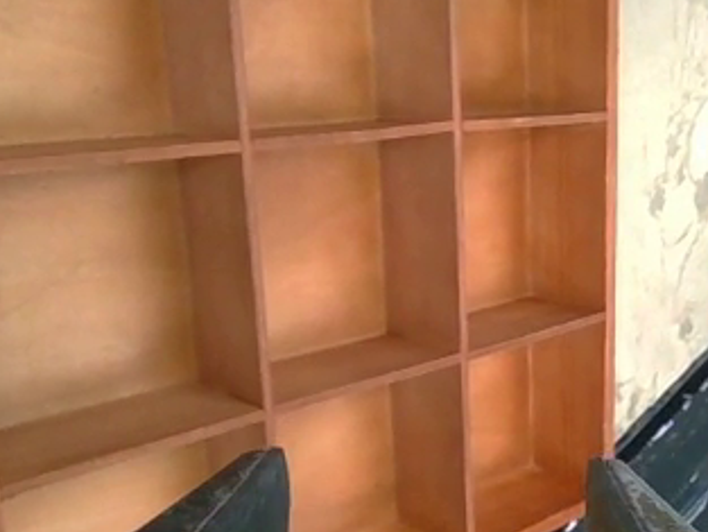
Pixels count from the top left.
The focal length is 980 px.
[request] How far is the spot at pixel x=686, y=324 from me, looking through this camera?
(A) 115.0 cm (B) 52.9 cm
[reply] B
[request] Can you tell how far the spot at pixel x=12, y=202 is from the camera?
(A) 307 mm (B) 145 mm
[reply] A
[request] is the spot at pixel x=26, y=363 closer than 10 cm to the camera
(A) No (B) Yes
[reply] A
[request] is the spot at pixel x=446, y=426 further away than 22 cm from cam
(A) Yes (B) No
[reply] A
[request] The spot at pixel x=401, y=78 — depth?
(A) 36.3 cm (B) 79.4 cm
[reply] A
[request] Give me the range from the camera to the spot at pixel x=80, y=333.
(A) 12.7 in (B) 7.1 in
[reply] A
